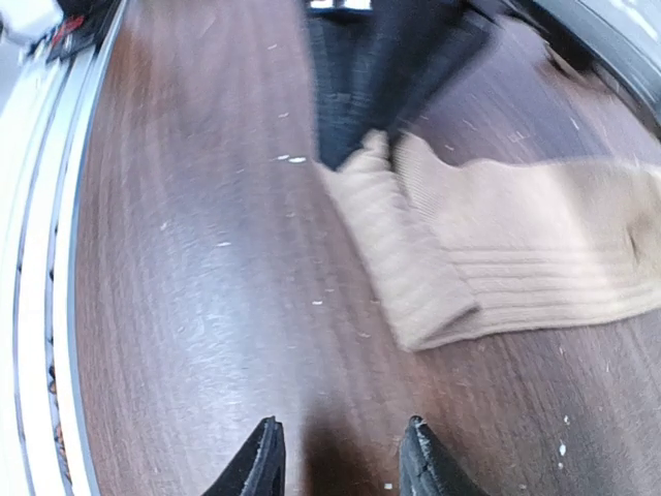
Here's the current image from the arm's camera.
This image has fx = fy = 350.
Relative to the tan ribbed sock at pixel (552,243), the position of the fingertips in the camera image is lower.
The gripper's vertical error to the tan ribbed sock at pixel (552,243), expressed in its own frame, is 1.3 in up.
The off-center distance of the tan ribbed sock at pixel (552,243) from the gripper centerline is 3.7 in right.
